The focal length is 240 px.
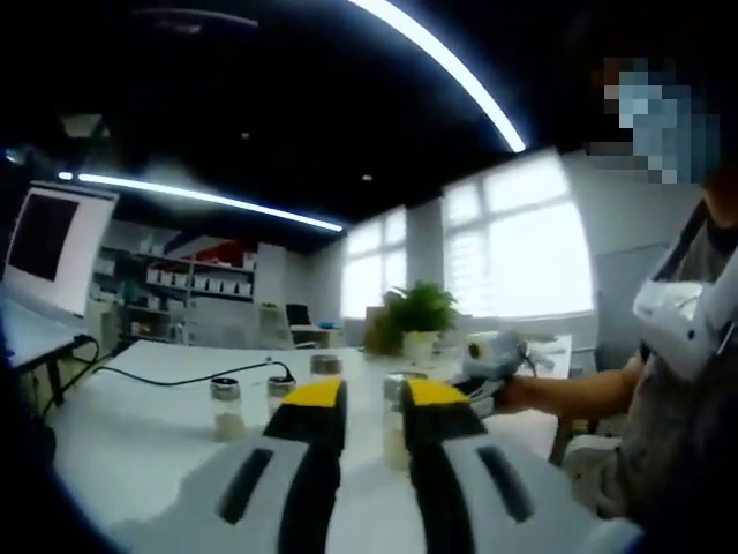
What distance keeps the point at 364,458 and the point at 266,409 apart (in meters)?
0.24

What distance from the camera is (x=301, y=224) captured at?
4.99 m

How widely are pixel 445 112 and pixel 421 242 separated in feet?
5.91

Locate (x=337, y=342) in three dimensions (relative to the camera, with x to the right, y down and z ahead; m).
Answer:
(-0.479, 0.887, 3.050)

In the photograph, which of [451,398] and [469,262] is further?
[469,262]

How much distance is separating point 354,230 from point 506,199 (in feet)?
9.85

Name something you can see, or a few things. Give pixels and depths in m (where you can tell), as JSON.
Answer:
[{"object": "monitor", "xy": [46, 237]}, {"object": "pale bottle", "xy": [394, 444], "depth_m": 0.229}, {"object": "black cable", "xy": [164, 383]}, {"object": "potted plant", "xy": [418, 317], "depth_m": 1.086}]

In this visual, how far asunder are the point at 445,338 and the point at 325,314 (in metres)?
4.18

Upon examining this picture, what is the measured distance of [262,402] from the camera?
0.42 metres

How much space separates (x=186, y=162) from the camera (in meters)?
2.51

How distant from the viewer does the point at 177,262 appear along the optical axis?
3714mm

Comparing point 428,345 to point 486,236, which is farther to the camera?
point 486,236

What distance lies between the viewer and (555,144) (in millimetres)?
1834

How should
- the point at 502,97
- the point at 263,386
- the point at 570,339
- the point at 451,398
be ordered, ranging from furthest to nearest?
the point at 502,97 > the point at 570,339 > the point at 263,386 > the point at 451,398

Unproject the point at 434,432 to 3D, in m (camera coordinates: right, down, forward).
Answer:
(0.021, 0.056, 0.070)

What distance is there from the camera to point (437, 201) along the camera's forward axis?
317.8 centimetres

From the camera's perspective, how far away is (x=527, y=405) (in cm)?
25.0

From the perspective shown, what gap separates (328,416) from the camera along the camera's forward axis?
81mm
